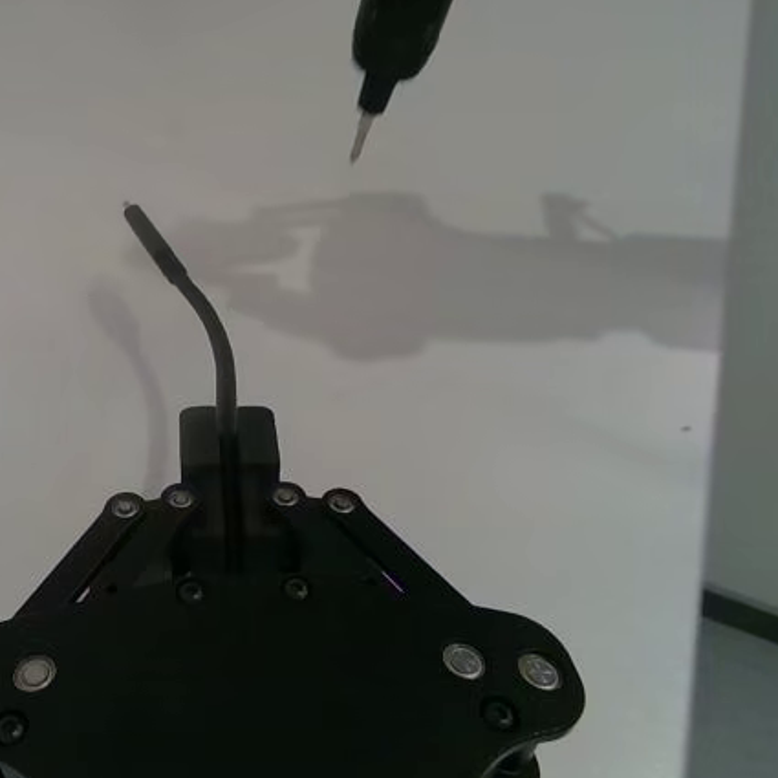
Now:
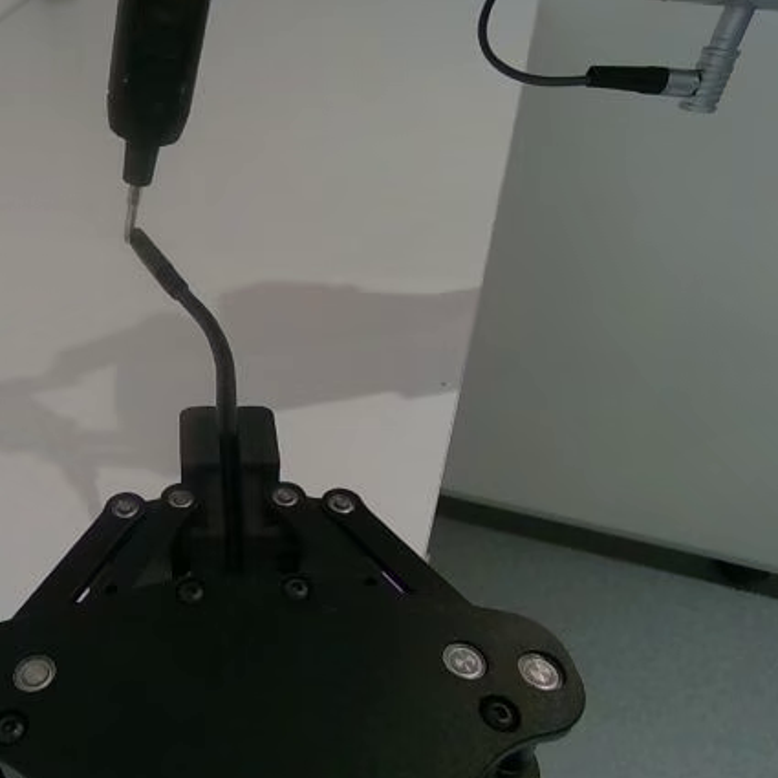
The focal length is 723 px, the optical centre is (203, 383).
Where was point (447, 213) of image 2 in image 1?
[667, 168]
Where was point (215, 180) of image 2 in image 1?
[349, 102]
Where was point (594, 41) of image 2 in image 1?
out of view
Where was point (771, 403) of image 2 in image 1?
out of view
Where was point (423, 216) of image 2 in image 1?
[634, 170]
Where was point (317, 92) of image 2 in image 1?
[477, 13]
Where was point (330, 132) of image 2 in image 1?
[497, 59]
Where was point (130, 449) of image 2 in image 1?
hidden
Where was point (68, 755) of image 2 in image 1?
on the gripper
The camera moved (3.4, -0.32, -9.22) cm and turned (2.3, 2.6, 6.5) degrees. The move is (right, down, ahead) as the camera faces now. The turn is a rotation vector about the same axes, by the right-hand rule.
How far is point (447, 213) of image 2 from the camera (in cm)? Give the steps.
In image 1: (667, 168)
Lens distortion: small
Without the rotation = (667, 168) rotated by (-2.3, -2.6, -6.5) degrees = (592, 157)
Shift in x = 592 − 447 = 145 px
Pixels from centre = 592 − 203 = 389 px
Depth = (focal length × move right − pixels from centre × move ahead) / shift = (723 × 3.4 − 389 × (-9.22)) / 145 = (2458.2 − (-3586.58)) / 145 = 6044.78 / 145 = 41.7 cm
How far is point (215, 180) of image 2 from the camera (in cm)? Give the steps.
In image 1: (349, 102)
Lens distortion: small
Without the rotation = (349, 102) rotated by (-2.3, -2.6, -6.5) degrees = (283, 124)
Shift in x = 283 − 215 = 68 px
Pixels from centre = 283 − 203 = 80 px
Depth = (focal length × move right − pixels from centre × move ahead) / shift = (723 × 3.4 − 80 × (-9.22)) / 68 = (2458.2 − (-737.6)) / 68 = 3195.8 / 68 = 47.0 cm
